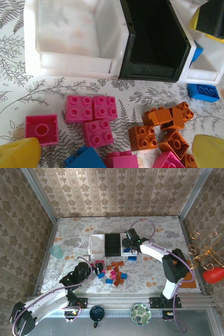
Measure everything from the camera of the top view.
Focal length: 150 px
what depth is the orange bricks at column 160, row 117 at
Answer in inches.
Depth: 8.7 inches.
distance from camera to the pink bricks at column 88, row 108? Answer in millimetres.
Somewhere near 197 millimetres.
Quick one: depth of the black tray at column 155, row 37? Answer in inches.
It's roughly 12.6 inches from the lens.
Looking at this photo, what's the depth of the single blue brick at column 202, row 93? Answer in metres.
It's roughly 0.305 metres from the lens.
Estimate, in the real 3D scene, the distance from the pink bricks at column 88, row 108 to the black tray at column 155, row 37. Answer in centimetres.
About 21.6 centimetres apart.
